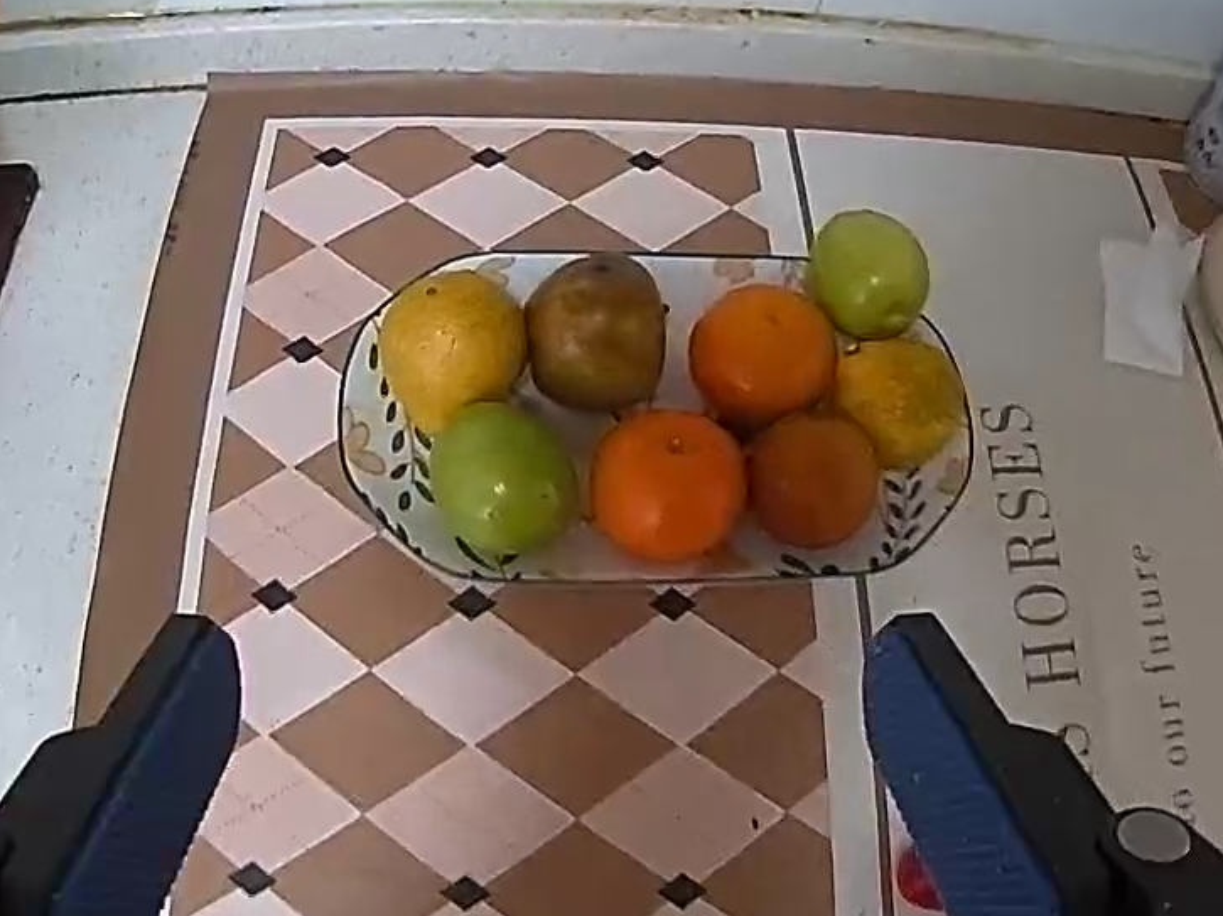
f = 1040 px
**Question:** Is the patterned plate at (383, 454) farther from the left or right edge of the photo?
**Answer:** right

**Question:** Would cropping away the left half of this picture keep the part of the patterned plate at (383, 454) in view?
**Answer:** no

